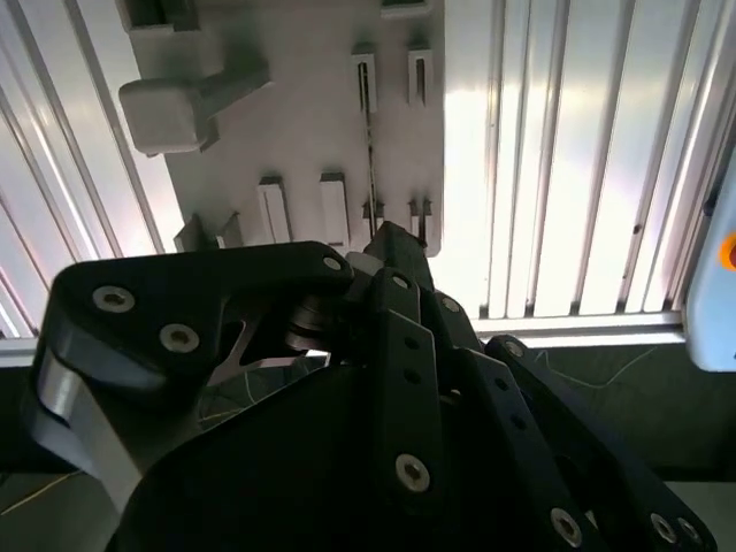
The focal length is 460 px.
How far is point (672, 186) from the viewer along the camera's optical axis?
341 millimetres

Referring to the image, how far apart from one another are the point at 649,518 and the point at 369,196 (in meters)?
0.288

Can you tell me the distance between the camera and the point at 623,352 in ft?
4.660

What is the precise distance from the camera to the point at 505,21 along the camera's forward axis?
0.289 meters

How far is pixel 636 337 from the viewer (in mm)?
410

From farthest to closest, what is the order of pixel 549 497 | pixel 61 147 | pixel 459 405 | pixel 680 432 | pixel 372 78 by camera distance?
1. pixel 680 432
2. pixel 61 147
3. pixel 372 78
4. pixel 459 405
5. pixel 549 497

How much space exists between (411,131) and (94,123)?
0.769 ft

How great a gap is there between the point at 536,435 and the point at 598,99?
300 mm

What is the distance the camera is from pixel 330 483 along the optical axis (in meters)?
0.067

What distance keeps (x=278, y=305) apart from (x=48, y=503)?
2.127 m

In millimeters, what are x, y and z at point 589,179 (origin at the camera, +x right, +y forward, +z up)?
(168, 341, 70)

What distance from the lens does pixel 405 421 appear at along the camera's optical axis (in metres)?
0.075

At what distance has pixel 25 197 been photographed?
0.370 metres

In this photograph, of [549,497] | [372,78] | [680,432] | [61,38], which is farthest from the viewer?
[680,432]

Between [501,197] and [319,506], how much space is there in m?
0.323

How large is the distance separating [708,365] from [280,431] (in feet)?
1.441

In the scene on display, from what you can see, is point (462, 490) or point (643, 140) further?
point (643, 140)

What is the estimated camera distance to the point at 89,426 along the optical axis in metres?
0.073

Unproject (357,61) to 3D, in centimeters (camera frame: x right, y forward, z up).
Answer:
(-0.6, 28.1, 13.1)

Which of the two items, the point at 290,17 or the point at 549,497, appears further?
the point at 290,17

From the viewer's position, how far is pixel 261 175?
34.4cm

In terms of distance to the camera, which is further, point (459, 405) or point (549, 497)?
point (459, 405)

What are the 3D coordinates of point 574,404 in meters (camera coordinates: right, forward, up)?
(0.050, 0.109, -0.032)
